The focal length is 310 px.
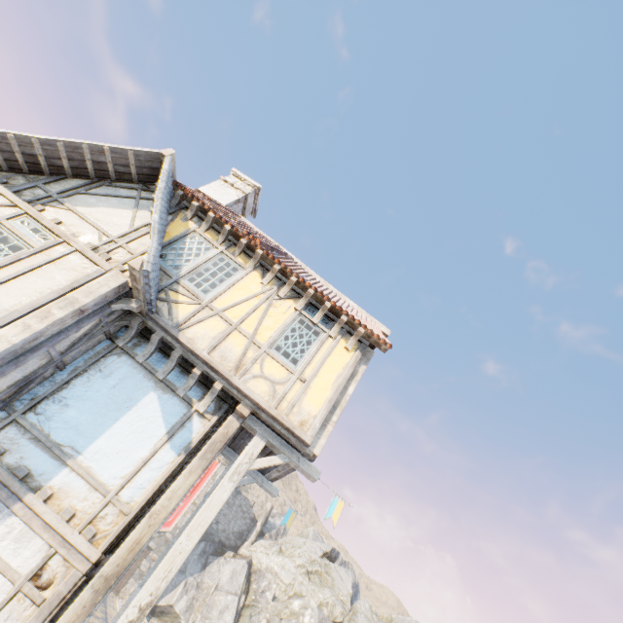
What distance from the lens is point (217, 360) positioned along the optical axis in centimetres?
606

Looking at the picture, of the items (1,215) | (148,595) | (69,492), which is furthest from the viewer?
(1,215)

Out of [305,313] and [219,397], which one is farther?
[305,313]

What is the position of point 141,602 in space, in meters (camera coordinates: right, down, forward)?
(-2.28, 3.90, 4.18)

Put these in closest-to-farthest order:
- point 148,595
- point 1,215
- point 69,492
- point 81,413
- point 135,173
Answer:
point 148,595, point 69,492, point 81,413, point 1,215, point 135,173

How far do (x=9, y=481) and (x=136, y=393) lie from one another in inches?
75.7

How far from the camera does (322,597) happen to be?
32688 millimetres

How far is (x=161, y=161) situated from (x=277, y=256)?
3.86 meters

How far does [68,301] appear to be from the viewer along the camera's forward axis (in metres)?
5.09

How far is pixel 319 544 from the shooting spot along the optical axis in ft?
136

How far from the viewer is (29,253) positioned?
536cm

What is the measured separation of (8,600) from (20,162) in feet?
25.0

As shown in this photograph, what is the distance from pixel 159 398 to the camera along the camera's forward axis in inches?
230

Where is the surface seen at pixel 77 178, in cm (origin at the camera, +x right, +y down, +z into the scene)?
(-537, -305, 714)

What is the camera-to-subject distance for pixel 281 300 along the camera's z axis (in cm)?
752

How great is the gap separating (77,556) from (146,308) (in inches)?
152

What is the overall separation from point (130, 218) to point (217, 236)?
191 cm

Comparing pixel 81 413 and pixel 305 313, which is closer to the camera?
pixel 81 413

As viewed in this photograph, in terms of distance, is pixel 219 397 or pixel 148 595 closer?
pixel 148 595

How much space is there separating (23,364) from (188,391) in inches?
98.6

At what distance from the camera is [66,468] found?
480cm

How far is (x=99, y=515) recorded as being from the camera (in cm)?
464

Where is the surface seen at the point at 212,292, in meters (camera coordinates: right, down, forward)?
(-2.19, -0.42, 6.89)
